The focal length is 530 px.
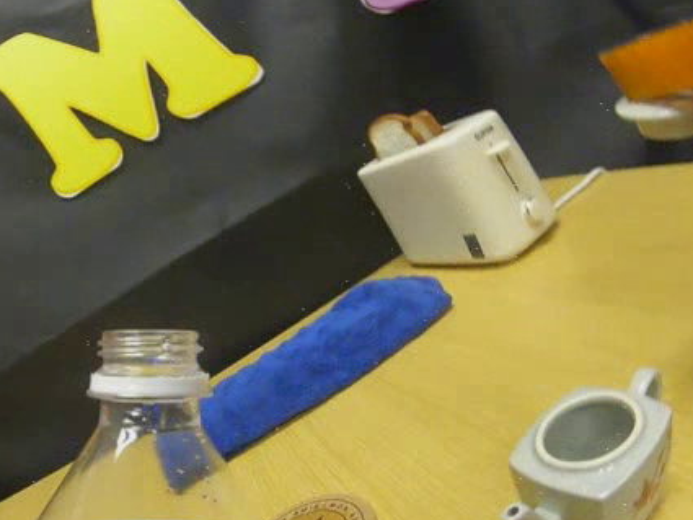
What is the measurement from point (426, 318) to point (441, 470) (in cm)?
22.2

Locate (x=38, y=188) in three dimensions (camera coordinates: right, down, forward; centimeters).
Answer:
(-37.3, -11.8, 56.1)

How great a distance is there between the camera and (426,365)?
433 millimetres

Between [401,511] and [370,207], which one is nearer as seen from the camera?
[401,511]

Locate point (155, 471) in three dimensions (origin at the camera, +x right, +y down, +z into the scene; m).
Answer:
(-0.036, 0.048, 0.089)

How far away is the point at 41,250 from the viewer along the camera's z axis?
557mm

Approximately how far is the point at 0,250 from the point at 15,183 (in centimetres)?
10.3

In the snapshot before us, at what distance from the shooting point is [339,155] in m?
0.677

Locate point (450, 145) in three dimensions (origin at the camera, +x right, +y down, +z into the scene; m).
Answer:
(0.113, -0.130, 0.512)

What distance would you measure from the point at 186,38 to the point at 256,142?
0.192 metres

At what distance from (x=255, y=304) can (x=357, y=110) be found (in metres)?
0.329

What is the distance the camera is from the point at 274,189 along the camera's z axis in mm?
651

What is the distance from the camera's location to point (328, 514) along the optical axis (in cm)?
27.9

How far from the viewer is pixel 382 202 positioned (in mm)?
662

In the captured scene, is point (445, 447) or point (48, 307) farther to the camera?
point (48, 307)

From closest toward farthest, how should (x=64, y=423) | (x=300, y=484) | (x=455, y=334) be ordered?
(x=300, y=484), (x=455, y=334), (x=64, y=423)

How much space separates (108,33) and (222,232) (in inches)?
13.72

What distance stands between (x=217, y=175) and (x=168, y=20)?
264 millimetres

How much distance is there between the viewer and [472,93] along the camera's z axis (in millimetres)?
750

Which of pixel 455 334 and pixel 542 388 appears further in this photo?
pixel 455 334

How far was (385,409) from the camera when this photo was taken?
0.392m

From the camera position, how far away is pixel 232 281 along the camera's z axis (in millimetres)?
638

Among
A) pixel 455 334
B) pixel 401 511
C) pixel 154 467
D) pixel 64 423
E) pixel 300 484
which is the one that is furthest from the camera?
pixel 64 423
